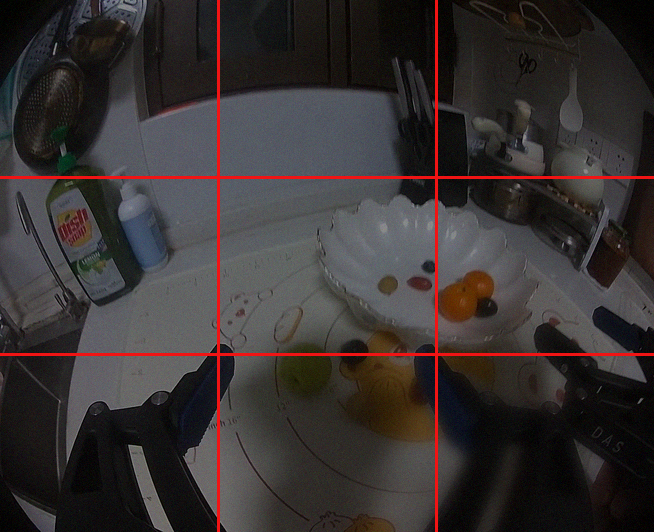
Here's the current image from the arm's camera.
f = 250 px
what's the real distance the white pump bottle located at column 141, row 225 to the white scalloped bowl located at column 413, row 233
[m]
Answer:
about 0.436 m
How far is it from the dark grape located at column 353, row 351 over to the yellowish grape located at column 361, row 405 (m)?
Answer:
about 0.056 m
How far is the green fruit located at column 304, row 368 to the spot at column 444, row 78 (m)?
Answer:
about 0.786 m
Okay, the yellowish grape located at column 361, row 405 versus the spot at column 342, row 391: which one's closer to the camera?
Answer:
the yellowish grape located at column 361, row 405
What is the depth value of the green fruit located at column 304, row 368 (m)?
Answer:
about 0.198 m
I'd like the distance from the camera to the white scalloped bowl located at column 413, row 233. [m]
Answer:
about 0.387 m
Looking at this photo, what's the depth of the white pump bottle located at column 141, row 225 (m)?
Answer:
about 0.310 m
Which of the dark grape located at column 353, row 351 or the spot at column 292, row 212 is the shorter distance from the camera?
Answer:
the dark grape located at column 353, row 351
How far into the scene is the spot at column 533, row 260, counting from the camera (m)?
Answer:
about 0.382 m
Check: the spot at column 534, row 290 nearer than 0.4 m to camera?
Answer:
yes
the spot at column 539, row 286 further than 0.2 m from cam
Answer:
yes
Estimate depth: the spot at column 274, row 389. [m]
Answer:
about 0.223 m
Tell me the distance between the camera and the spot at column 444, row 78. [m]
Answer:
about 0.482 m
